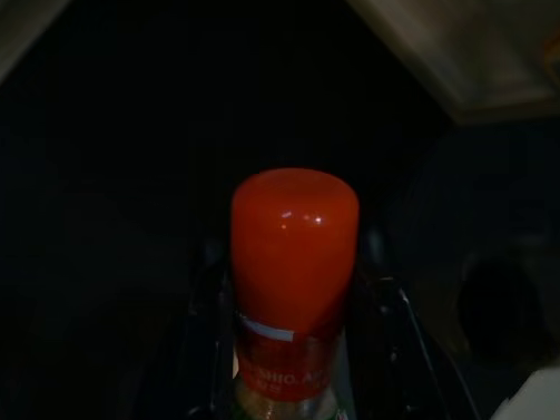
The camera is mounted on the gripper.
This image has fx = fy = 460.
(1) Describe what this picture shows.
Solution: A bottle with a smooth orange-red cap stands upright between the dark fingers of a gripper, against a mostly black background.
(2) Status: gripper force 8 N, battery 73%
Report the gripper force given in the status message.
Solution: 8 N
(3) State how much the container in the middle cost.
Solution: Can't tell from the photo
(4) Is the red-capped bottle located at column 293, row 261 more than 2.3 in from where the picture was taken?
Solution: Yes
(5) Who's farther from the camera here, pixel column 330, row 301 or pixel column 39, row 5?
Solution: Pixel column 39, row 5 is further.
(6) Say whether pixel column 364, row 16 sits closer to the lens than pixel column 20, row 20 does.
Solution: No
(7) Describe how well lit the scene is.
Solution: Very dark and dimly lit
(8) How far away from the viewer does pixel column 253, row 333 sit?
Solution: It's about 3.6 in away.
